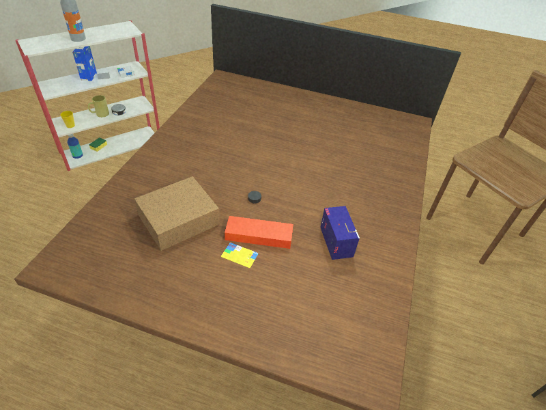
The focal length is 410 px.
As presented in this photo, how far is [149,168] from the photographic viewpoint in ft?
4.327

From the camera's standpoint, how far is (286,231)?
3.685ft

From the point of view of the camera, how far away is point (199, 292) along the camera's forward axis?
1008mm

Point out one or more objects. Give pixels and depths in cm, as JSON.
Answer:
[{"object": "box", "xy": [177, 212], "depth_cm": 109.9}, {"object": "card", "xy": [239, 255], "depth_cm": 109.5}, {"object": "block", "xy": [259, 231], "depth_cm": 111.5}]

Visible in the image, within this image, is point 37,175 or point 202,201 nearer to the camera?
point 202,201

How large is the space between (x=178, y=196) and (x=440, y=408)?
1.392m

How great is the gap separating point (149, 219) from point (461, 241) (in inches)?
74.58

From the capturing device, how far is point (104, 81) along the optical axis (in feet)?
7.783

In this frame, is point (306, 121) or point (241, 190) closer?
point (241, 190)

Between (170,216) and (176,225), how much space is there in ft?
0.129

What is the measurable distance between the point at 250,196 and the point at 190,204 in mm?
196

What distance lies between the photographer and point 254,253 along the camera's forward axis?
43.34 inches

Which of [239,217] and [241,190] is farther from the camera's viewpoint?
[241,190]

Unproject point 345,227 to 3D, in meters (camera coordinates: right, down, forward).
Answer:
(0.191, 0.060, 1.077)

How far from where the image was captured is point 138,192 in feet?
4.066

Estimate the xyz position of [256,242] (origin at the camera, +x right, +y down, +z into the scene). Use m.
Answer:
(-0.046, 0.102, 1.119)

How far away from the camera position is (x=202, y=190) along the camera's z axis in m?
1.164

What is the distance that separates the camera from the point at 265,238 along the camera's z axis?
3.622ft
